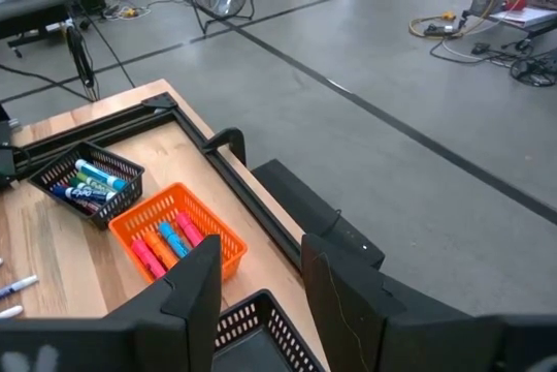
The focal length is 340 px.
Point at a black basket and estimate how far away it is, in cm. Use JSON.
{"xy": [57, 172], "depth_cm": 54.6}
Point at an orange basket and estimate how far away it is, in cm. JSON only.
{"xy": [173, 200], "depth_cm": 47.7}
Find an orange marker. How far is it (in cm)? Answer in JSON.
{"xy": [156, 243], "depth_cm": 44.9}
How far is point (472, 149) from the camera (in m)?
1.750
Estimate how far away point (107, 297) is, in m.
0.421
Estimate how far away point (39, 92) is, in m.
2.611
